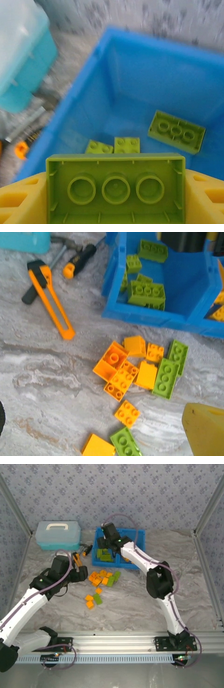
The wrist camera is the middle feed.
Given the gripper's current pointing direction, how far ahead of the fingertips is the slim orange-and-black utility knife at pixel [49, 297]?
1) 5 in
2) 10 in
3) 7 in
2
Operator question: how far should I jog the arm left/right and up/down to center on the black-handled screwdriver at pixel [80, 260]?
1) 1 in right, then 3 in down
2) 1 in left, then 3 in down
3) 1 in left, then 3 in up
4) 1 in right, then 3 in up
3
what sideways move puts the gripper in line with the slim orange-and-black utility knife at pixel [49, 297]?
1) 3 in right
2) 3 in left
2
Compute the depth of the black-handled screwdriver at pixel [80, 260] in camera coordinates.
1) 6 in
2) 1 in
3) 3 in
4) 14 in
4
